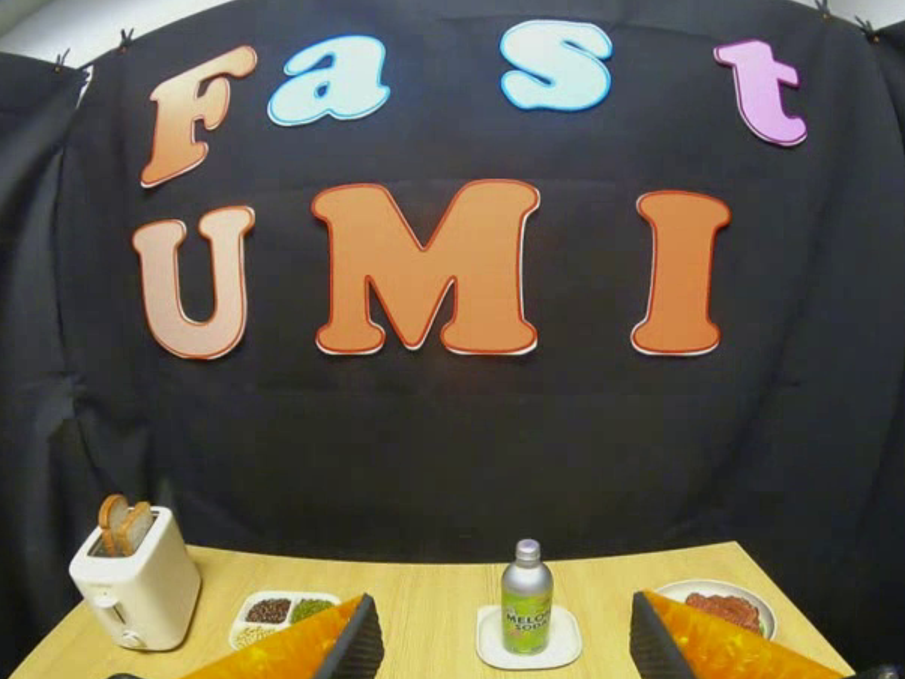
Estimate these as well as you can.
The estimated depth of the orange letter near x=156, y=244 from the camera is 68.6 centimeters.
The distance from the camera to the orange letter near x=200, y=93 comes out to 58.8 centimeters.
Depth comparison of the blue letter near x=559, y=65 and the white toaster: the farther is the blue letter.
